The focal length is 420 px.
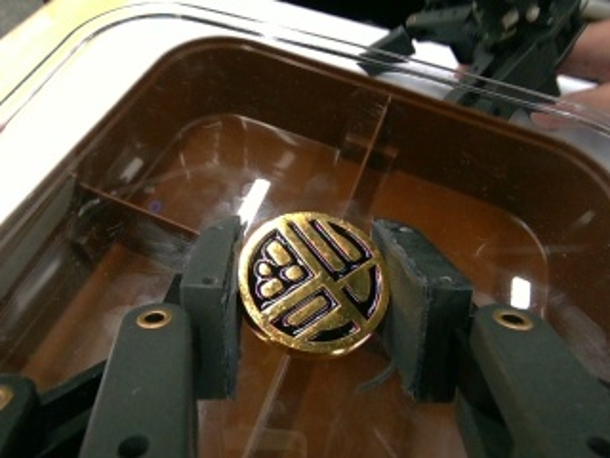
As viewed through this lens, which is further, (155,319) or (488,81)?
(488,81)

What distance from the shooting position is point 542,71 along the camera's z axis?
0.248 meters

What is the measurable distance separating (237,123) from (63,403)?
0.244 metres

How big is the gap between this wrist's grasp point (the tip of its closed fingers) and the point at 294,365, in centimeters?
11.0

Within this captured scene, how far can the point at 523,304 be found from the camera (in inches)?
9.33

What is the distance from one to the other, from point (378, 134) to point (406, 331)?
0.627ft

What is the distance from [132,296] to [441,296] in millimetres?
178

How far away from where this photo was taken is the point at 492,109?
0.833 feet

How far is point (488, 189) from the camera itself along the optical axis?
26.1 cm

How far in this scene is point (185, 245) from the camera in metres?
0.193

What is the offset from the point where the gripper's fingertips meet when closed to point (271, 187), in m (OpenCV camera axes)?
(-0.021, -0.033, 0.145)

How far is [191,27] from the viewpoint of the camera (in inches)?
13.56

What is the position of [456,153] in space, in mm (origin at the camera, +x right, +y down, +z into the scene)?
(88, -44, 250)

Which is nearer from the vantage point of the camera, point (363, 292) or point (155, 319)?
point (155, 319)

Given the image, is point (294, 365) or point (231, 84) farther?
point (231, 84)

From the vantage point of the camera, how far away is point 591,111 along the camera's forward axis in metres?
0.263

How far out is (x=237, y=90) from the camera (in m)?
0.271

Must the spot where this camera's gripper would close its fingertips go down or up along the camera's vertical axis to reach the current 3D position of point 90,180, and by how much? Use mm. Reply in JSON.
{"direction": "up", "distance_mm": 32}

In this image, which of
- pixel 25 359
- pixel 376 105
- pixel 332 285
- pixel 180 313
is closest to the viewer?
pixel 180 313

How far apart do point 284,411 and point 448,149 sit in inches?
6.74

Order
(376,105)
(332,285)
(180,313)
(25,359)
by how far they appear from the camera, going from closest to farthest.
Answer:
(180,313) < (332,285) < (25,359) < (376,105)

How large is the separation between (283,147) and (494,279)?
0.151 metres

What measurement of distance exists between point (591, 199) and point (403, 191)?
96mm

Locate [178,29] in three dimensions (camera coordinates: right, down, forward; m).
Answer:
(-0.107, -0.169, 0.341)

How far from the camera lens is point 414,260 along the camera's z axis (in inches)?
3.36

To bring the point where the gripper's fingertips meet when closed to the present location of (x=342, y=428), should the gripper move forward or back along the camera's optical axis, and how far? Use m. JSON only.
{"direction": "forward", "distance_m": 0.081}

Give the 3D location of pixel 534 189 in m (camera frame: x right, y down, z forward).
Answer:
(0.129, -0.022, 0.245)
